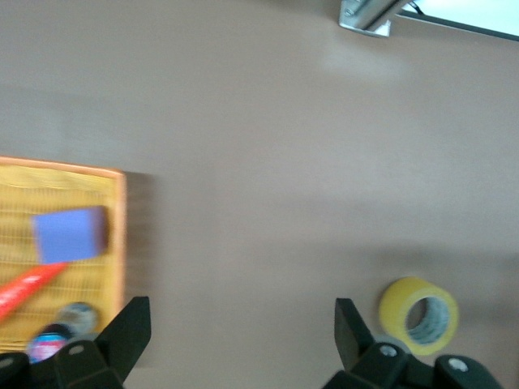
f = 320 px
**In the wrist camera's image, what's the vertical gap between the basket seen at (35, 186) and the gripper's pointing direction? Tell me briefly.**
Roughly 5.5 centimetres up.

**How far forward of the tool tip is the basket, along the tool axis? Tell me briefly.**
26.2 centimetres.

**Exercise: find the lateral displacement from the fingertips to the basket. Tell me briefly.**
29.7 centimetres to the left.

